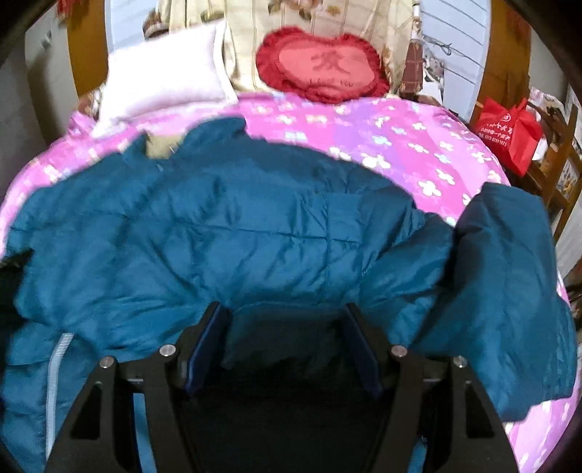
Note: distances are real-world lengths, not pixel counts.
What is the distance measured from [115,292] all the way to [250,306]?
88 mm

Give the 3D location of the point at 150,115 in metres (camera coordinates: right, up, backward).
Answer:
(-0.342, 0.347, -0.432)

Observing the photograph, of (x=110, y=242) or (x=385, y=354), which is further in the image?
(x=110, y=242)

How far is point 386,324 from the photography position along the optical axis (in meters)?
0.106

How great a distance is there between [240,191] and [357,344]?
127 millimetres

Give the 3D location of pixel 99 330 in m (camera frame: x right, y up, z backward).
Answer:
(-0.109, -0.050, -0.094)

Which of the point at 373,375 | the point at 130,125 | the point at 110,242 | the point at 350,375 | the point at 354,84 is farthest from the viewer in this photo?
the point at 354,84

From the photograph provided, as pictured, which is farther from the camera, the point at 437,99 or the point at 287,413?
the point at 437,99

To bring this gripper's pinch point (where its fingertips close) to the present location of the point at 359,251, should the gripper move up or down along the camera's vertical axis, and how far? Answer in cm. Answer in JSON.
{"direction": "up", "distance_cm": 3.4}

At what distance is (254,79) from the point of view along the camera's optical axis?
1.930 feet

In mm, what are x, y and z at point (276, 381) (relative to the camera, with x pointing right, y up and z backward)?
(-2, -59, -86)

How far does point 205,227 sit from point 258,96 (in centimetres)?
59.8

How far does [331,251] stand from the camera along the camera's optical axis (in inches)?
5.39

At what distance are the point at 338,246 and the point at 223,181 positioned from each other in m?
0.099

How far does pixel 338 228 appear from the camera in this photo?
14.7 centimetres

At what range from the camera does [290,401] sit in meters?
0.075

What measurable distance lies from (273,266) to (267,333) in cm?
4.0

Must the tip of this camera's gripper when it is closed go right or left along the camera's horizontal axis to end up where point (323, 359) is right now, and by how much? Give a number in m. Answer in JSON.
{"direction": "right", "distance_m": 0.019}

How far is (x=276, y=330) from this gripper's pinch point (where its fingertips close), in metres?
0.025

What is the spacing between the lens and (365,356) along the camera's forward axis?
7.3 cm

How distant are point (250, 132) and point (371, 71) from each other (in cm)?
59.9

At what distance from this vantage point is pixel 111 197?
14.9 centimetres

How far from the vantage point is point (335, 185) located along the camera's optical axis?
0.191m

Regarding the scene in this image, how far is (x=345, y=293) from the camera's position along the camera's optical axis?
0.127 m

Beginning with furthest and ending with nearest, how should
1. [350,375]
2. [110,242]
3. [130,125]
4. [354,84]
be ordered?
[354,84] → [130,125] → [110,242] → [350,375]

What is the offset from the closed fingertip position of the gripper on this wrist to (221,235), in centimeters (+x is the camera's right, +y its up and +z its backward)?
(-3.9, 4.4, -0.7)

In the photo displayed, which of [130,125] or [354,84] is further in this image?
[354,84]
